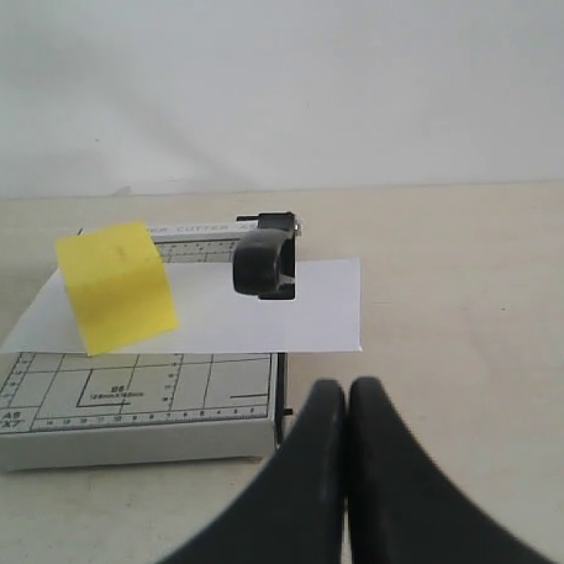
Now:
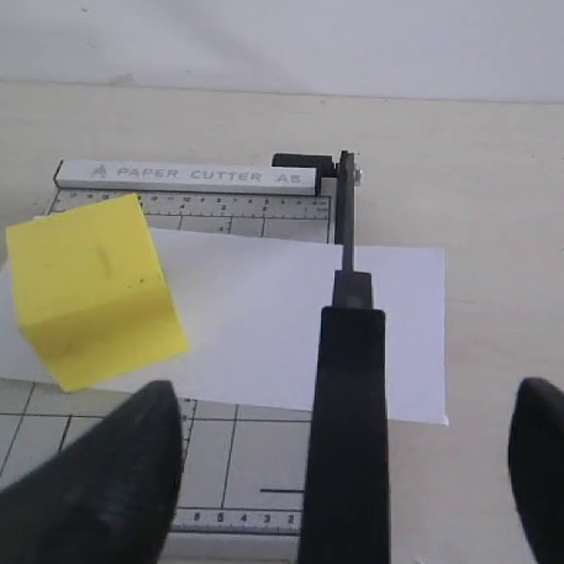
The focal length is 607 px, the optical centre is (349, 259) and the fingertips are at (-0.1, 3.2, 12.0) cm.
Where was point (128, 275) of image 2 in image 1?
[138, 258]
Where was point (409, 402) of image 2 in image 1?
[332, 342]
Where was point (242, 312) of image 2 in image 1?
[215, 304]
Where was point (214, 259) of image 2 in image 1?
[194, 277]
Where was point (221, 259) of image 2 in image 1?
[200, 277]
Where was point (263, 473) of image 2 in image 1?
[231, 388]
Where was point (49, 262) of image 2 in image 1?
[85, 255]
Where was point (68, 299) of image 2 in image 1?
[98, 271]
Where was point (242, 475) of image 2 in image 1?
[217, 390]
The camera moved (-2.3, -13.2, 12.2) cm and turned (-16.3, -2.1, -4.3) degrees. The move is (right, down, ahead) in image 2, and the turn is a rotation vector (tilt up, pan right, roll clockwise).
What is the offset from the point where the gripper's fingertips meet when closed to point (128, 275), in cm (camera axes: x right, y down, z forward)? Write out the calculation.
Match in image 1: (138, 258)
Lens distortion: small
Corrected for the turn = (138, 258) rotated by (16.3, 2.1, 4.3) degrees = (161, 66)
Parallax in y = 66 − 275 = -209 px
Pixels from centre = 66 − 259 = -193 px
Depth = (focal length × move down − pixels from centre × move ahead) / parallax = (607 × (-13.2) − (-193) × 12.2) / (-209) = (-8012.4 − (-2354.6)) / (-209) = -5657.8 / (-209) = 27.1 cm
Right of the camera = (x − centre x) × depth / focal length = (128 − 349) × 27.1 / 607 = -9.9 cm
Down from the camera = (y − centre y) × depth / focal length = (275 − 259) × 27.1 / 607 = 0.7 cm
From the fingertips = (right, down, depth) − fingertips = (-9.9, 0.7, 27.1) − (-0.1, 3.2, 12.0) = (-9.8, -2.5, 15.1) cm
Would closing now pinch that exact spot? no
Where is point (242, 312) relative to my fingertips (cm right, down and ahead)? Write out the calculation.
Match in image 1: (215, 304)
Lens distortion: small
Corrected for the turn = (215, 304) rotated by (16.3, 2.1, 4.3) degrees = (239, 120)
Parallax in y = 120 − 312 = -192 px
Pixels from centre = 120 − 259 = -139 px
Depth = (focal length × move down − pixels from centre × move ahead) / parallax = (607 × (-13.2) − (-139) × 12.2) / (-192) = (-8012.4 − (-1695.8)) / (-192) = -6316.6 / (-192) = 32.9 cm
Right of the camera = (x − centre x) × depth / focal length = (242 − 349) × 32.9 / 607 = -5.8 cm
Down from the camera = (y − centre y) × depth / focal length = (312 − 259) × 32.9 / 607 = 2.9 cm
From the fingertips = (right, down, depth) − fingertips = (-5.8, 2.9, 32.9) − (-0.1, 3.2, 12.0) = (-5.7, -0.3, 20.9) cm
Would closing now pinch that exact spot? no
